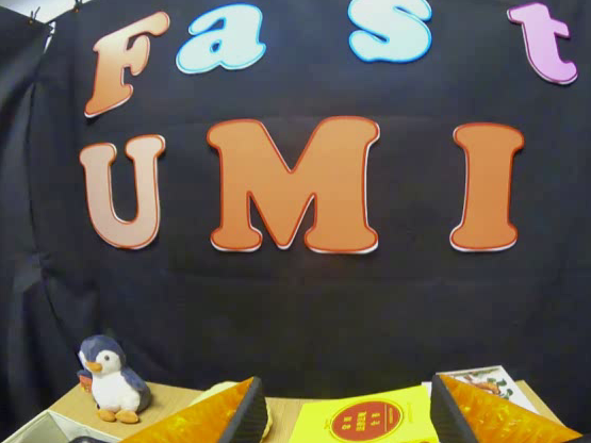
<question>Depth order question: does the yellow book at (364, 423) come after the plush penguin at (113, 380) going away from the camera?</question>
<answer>no</answer>
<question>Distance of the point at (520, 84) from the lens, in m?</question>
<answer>0.65 m</answer>
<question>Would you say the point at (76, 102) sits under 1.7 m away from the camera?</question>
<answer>yes</answer>
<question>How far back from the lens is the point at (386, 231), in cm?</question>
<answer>73 cm</answer>
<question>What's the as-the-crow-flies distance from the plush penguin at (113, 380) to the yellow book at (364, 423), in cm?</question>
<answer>53 cm</answer>
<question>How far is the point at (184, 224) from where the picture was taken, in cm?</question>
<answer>83 cm</answer>
